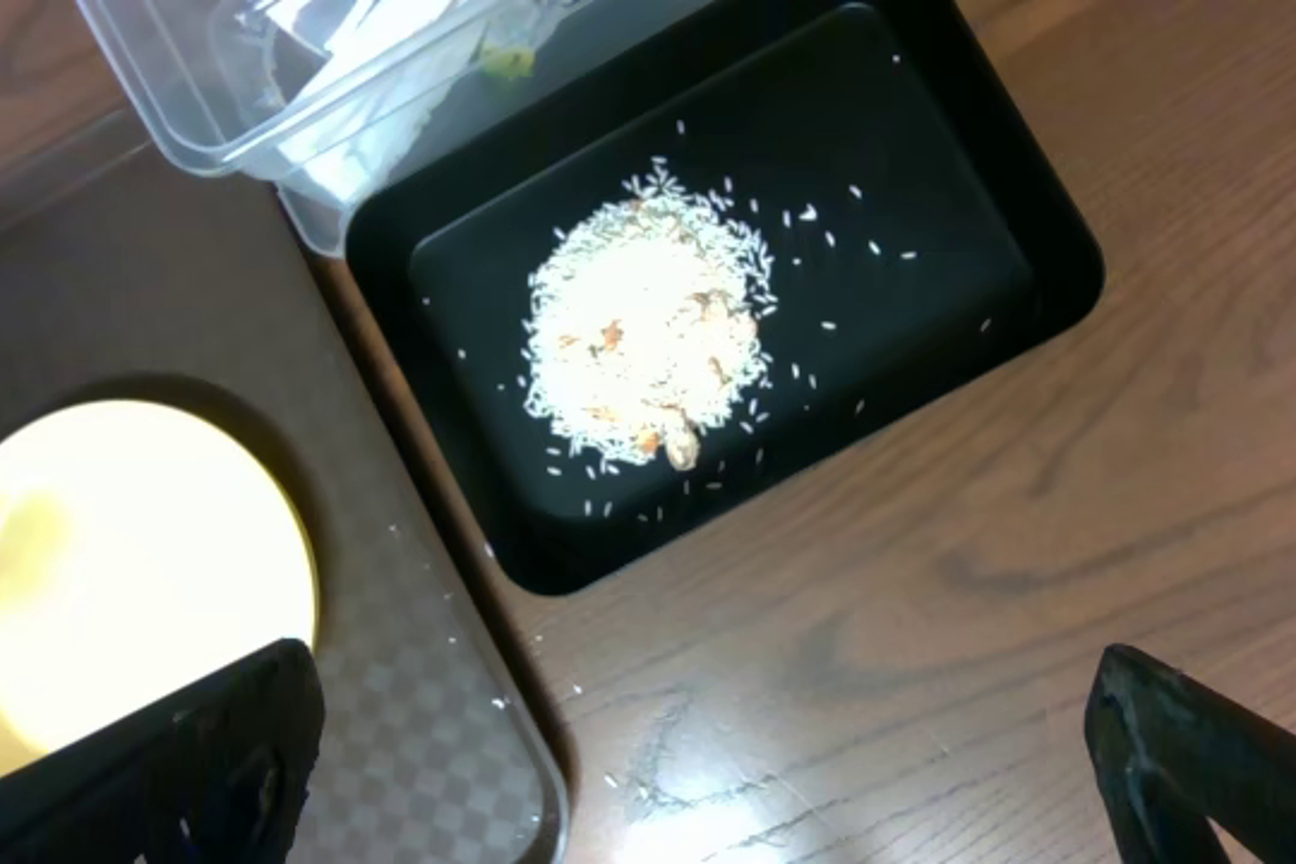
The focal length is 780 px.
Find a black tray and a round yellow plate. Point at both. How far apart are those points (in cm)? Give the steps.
Black tray: at (831, 94), depth ~ 35.1 cm
Round yellow plate: at (121, 553), depth ~ 36.3 cm
Difference across the image ~ 39.3 cm
Depth difference = 36.3 - 35.1 = 1.2 cm
Distance = sqrt(difference across the image**2 + depth difference**2) = sqrt(39.3**2 + 1.2**2) = 39.3 cm
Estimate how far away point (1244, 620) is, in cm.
33.0
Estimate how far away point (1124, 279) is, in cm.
33.9
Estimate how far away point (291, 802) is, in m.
0.091
